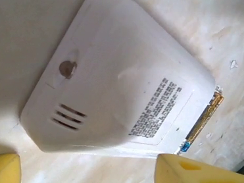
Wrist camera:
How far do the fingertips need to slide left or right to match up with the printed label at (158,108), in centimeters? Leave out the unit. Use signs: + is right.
3

